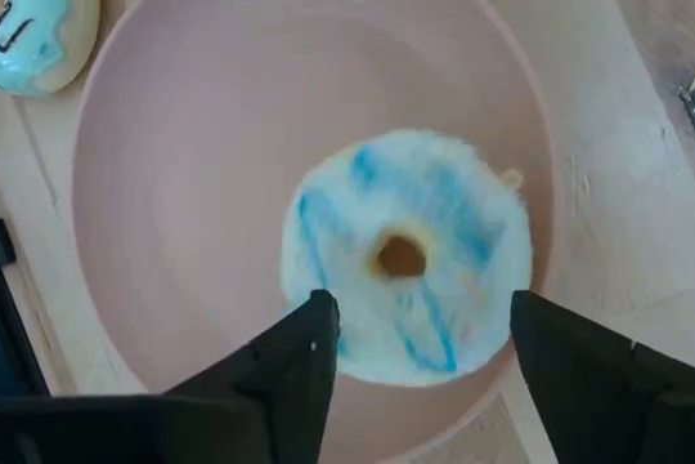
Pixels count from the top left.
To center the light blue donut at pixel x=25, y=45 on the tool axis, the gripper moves 152mm to the left and 69mm up.
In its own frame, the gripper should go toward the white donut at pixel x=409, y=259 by 5mm to the left and 12mm up.
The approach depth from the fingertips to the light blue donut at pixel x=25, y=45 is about 82mm.
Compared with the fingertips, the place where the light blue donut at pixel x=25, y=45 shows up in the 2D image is higher.
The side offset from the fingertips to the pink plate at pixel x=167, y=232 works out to 101mm to the left.
